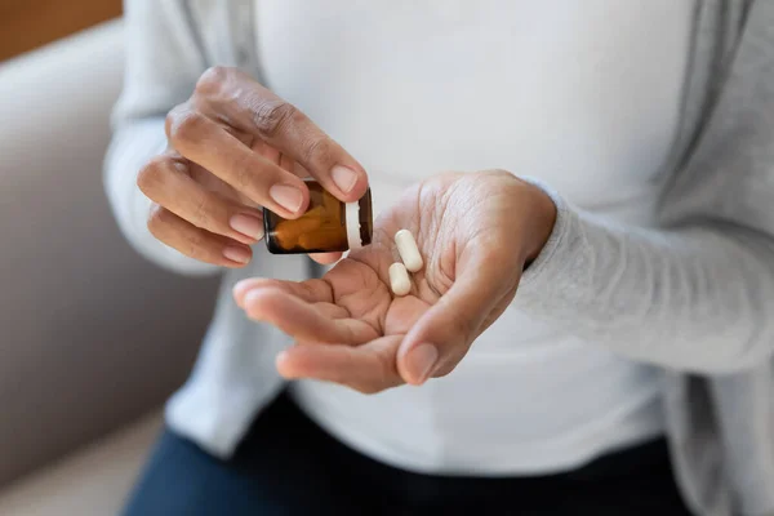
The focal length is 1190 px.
length (the medicine bottle seen at (321, 225)) (centimetres) ... 5
the medicine bottle seen at (321, 225) depth estimate (centimetres) ... 54
estimated width of the medicine bottle seen at (321, 225) (centimetres) ... 3
